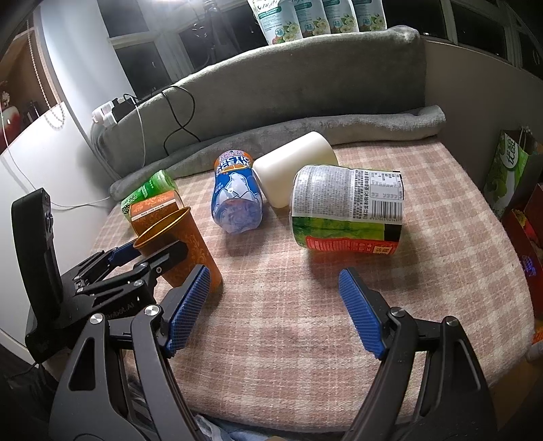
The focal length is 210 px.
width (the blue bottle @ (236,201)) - 5.6 cm.
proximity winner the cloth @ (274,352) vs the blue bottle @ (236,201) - The cloth.
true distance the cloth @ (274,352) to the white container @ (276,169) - 19.2 cm.
